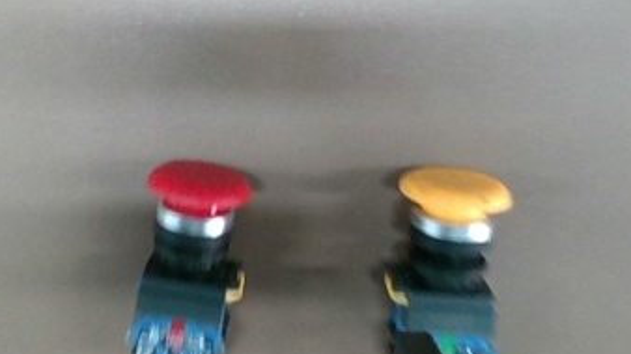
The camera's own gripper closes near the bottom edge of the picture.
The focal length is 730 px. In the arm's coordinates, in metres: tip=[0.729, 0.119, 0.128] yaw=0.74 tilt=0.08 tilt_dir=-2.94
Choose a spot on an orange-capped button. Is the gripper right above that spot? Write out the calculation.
Orange-capped button: at (450, 250)
Going straight down, the gripper lands at: (222, 231)
Gap right in the picture ≈ 0.082 m
Gap up in the picture ≈ -0.008 m
Picture right, in the arm's axes = (cos(yaw), sin(yaw)) = (cos(0.74), sin(0.74)) = (0.738, 0.674)
Picture up, in the arm's axes = (-sin(yaw), cos(yaw)) = (-0.674, 0.738)
Move = gap right × picture right + gap up × picture up = 0.082 × (0.738, 0.674) + (-0.008) × (-0.674, 0.738) = (0.066, 0.049) m
Target = tip + move = (0.729, 0.119) + (0.066, 0.049) = (0.795, 0.168) m
Length of the move = √(0.066² + 0.049²) = 0.082 m
Lined up (within 0.02 m)? 0.082 ≥ 0.02, so no
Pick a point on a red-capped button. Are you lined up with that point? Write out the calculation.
Red-capped button: at (196, 261)
Going straight down, the gripper lands at: (222, 231)
Gap right in the picture ≈ -0.009 m
Gap up in the picture ≈ -0.012 m
Picture right, in the arm's axes = (cos(yaw), sin(yaw)) = (cos(0.74), sin(0.74)) = (0.738, 0.674)
Picture up, in the arm's axes = (-sin(yaw), cos(yaw)) = (-0.674, 0.738)
Move = gap right × picture right + gap up × picture up = -0.009 × (0.738, 0.674) + (-0.012) × (-0.674, 0.738) = (0.001, -0.015) m
Target = tip + move = (0.729, 0.119) + (0.001, -0.015) = (0.730, 0.104) m
Length of the move = √(0.001² + (-0.015)²) = 0.015 m
Lined up (within 0.02 m)? 0.015 < 0.02, so yes
